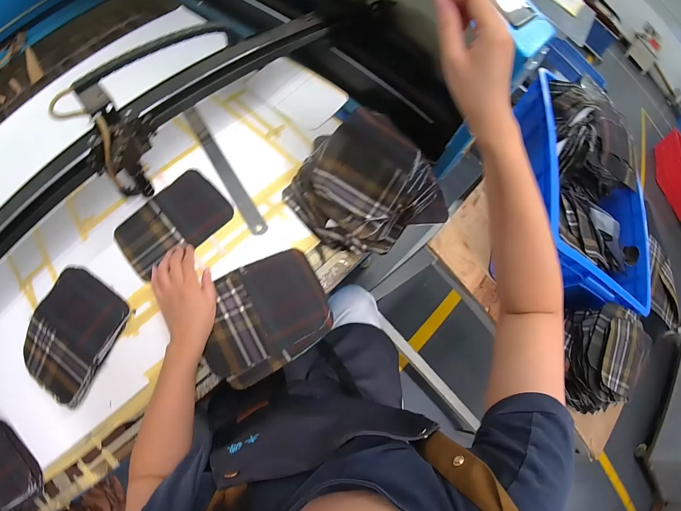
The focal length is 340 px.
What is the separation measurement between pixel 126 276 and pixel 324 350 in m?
0.449

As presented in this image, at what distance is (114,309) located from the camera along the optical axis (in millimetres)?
433

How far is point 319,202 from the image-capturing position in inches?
20.49

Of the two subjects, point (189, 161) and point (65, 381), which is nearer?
point (65, 381)

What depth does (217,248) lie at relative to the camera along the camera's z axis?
0.524 meters

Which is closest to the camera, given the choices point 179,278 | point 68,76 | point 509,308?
point 509,308

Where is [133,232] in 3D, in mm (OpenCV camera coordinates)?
(-347, -37, 499)

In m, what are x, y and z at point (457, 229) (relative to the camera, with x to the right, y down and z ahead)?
(0.238, -0.049, 0.663)

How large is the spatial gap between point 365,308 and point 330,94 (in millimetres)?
486

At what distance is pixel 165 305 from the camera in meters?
0.449

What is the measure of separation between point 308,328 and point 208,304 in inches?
6.11

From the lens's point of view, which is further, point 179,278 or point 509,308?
point 179,278

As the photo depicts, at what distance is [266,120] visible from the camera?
61.8 centimetres

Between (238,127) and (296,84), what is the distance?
16.3 cm

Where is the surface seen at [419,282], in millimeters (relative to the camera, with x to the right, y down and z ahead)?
(328, 109, 1382)

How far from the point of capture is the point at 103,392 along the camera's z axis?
0.398 meters

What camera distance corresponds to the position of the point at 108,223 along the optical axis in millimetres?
487

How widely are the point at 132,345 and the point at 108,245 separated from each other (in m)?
0.175

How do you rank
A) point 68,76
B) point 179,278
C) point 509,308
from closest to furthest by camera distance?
point 509,308
point 179,278
point 68,76

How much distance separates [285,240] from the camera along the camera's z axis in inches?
21.52

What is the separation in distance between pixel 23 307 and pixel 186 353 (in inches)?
13.01

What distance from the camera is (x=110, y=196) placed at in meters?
0.519
